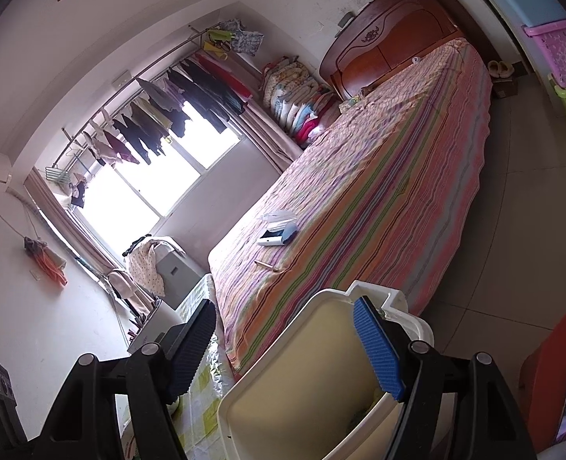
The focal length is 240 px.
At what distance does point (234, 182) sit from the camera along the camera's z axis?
2967mm

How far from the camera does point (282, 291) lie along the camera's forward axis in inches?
16.80

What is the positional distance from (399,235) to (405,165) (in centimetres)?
18.0

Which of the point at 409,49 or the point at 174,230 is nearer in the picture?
the point at 409,49

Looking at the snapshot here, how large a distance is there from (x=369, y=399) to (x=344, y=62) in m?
2.567

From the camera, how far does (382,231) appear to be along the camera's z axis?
0.491 m

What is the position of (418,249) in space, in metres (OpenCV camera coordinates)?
(0.328, 0.044, 0.515)

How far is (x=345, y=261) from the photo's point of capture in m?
0.462

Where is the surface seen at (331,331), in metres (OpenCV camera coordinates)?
(0.061, 0.127, 0.279)

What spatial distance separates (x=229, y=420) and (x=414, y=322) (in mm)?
238

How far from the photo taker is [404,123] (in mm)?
570

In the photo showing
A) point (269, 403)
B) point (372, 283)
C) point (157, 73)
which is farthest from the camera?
point (157, 73)

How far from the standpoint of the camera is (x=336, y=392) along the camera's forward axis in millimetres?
270

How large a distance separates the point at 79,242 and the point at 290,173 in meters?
1.811

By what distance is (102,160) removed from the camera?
194.6 cm

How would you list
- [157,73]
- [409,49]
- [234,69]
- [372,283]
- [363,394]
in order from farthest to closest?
[234,69], [157,73], [409,49], [372,283], [363,394]

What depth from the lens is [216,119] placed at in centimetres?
251.6

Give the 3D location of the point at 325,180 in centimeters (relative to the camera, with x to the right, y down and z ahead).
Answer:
(12.3, -14.5, 68.1)

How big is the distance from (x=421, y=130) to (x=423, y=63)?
1.035 meters

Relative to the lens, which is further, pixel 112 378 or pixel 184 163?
pixel 184 163

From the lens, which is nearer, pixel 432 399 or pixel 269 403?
pixel 432 399

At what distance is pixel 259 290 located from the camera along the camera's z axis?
0.443m

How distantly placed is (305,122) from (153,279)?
2308 millimetres
